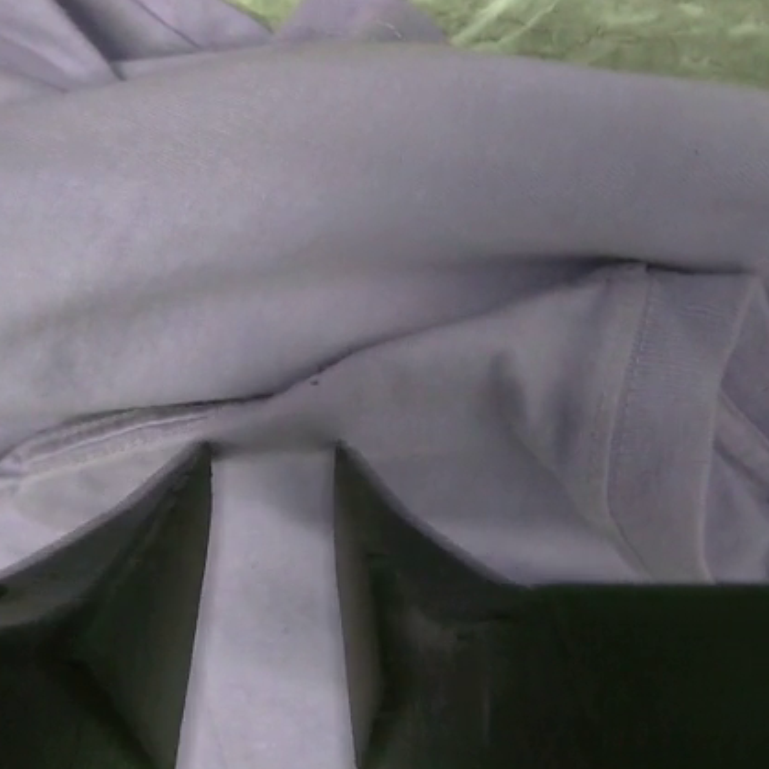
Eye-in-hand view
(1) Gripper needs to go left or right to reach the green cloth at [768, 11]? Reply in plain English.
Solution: Pretty sure it's right.
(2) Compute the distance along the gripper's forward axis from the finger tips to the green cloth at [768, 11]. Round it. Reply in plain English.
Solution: Estimated 8 centimeters.
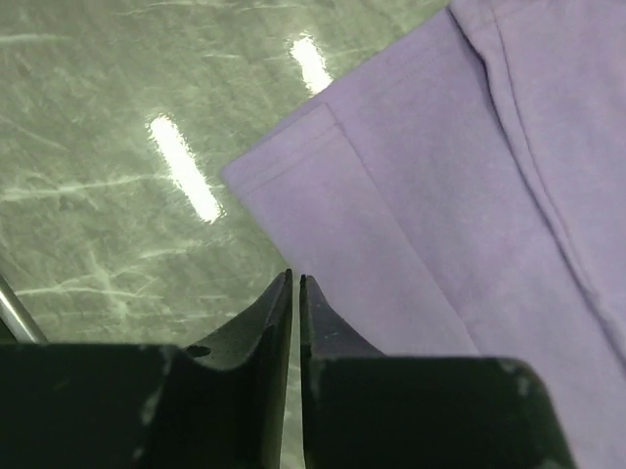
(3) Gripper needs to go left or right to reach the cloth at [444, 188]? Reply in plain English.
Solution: Pretty sure it's right.
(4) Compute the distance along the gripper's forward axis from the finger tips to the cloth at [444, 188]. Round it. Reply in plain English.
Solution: Estimated 9 centimeters.
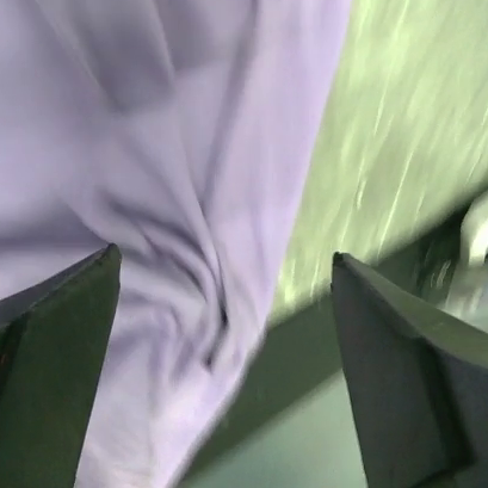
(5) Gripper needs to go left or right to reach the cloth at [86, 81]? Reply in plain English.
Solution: Pretty sure it's left.
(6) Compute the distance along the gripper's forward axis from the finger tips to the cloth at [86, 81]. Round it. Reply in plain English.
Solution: Estimated 10 centimeters.
